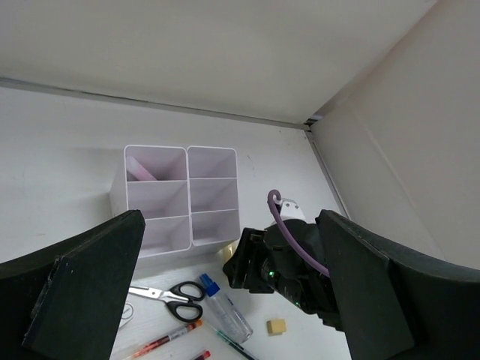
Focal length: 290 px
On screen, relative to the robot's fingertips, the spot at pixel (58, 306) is lower.
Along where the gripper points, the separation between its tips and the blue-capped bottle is 2 inches.
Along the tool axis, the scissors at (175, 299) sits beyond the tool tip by 3 inches.
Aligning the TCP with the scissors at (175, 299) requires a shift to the left.
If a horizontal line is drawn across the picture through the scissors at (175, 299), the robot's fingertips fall above it.
